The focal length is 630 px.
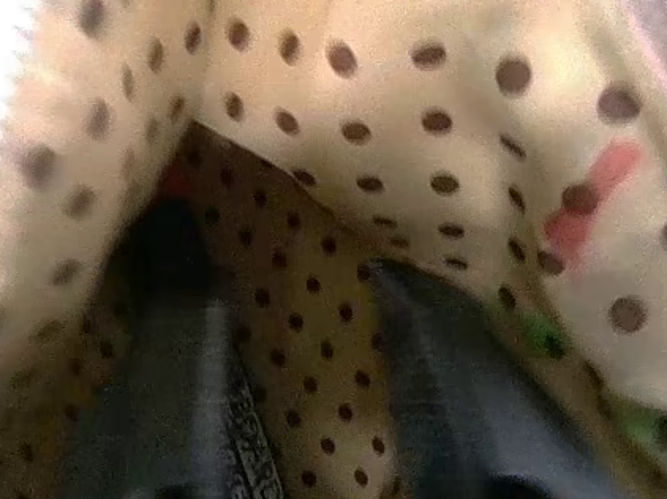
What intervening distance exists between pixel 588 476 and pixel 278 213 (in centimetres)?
6.0

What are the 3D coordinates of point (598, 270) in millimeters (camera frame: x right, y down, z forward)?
(27, 2, 66)

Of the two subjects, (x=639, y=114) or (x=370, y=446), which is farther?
(x=370, y=446)

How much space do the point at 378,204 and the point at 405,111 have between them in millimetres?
17

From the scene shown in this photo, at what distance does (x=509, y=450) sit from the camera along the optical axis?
65 millimetres

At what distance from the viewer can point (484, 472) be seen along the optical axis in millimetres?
63

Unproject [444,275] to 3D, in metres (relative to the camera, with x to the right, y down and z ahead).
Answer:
(0.015, 0.004, 0.089)

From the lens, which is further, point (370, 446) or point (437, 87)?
point (370, 446)

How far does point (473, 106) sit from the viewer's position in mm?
67

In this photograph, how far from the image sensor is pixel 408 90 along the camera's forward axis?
7.1 centimetres

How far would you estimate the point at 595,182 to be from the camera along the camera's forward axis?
6.3 cm

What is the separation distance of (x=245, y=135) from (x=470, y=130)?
3.3cm

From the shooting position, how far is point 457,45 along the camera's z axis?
0.213ft

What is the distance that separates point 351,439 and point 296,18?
0.07 meters

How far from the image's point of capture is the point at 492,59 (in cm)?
6.3

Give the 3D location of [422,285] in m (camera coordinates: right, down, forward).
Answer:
(0.012, 0.005, 0.088)

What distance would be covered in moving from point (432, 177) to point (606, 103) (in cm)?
2.2

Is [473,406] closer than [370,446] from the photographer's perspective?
Yes

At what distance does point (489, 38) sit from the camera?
0.06 m

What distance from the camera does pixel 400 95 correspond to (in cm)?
7.1
